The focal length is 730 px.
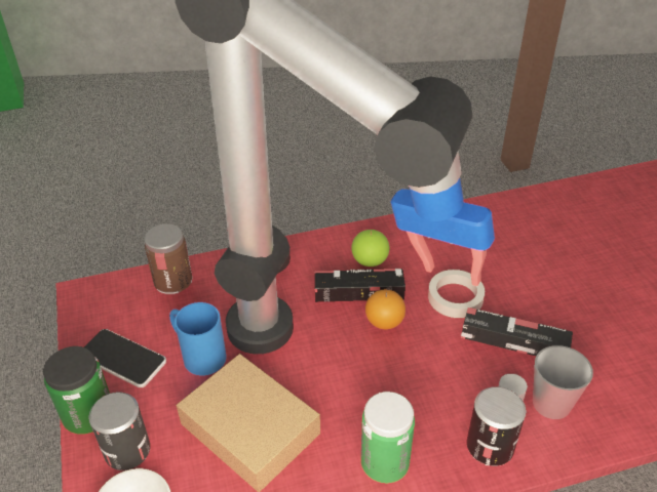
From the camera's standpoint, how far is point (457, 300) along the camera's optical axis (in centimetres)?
139.1

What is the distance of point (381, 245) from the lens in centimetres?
142.1

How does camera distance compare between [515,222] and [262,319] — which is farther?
[515,222]

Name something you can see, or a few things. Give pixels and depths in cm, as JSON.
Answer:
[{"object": "can", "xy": [495, 425], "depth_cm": 106.2}, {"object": "box", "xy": [512, 332], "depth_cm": 128.2}, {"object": "jar", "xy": [387, 437], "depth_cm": 103.0}]

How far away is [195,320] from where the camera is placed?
1.272 meters

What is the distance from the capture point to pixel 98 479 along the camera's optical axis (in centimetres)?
111.7

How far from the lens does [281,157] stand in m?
2.964

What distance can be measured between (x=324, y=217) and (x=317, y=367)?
143.9cm

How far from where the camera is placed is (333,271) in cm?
139.9

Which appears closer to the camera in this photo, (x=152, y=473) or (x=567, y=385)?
(x=152, y=473)

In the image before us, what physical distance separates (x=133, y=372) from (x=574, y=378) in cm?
74.0

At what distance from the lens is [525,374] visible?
4.141ft

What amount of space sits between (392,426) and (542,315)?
472 mm

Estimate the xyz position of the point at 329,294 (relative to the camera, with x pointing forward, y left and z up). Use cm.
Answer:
(137.7, -0.1, -9.2)

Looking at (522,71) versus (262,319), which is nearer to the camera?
(262,319)

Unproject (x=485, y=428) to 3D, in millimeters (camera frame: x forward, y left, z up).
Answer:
(1077, -229, -268)

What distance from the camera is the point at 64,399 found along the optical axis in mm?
1106

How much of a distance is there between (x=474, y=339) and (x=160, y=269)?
1.940 ft
